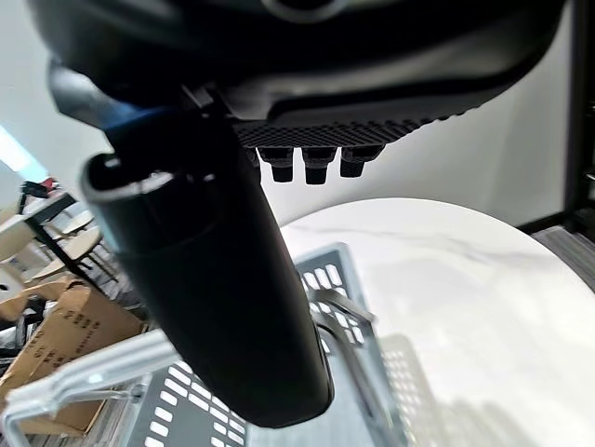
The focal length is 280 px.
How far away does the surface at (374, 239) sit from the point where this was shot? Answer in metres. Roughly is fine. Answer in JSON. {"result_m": 0.63}
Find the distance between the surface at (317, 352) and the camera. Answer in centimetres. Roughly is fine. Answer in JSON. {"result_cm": 8}
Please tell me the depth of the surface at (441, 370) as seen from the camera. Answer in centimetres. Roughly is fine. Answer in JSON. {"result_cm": 37}
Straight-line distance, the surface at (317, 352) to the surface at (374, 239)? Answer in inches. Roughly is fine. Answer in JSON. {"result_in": 22}
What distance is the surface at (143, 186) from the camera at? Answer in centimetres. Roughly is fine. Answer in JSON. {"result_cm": 5}
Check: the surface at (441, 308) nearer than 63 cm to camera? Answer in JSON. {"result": true}
